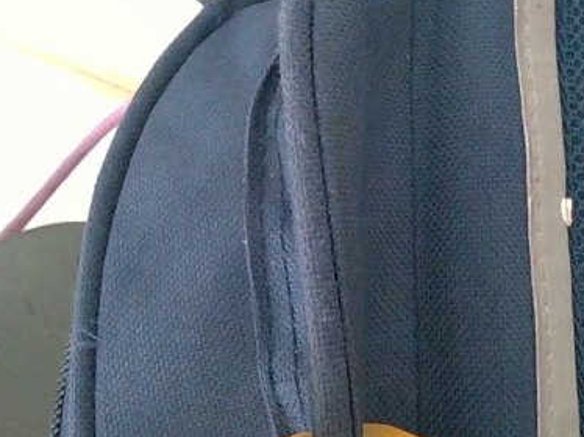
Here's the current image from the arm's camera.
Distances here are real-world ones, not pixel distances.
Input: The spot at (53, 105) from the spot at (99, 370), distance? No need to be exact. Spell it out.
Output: twenty-six inches
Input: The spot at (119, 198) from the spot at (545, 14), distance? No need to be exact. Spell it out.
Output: four inches
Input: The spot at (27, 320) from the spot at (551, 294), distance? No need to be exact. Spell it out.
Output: four inches
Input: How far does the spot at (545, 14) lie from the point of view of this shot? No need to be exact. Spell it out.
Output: five inches
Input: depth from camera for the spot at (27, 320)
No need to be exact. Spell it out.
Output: five inches
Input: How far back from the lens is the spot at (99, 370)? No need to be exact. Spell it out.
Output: four inches
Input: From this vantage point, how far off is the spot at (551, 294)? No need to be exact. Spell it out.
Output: four inches
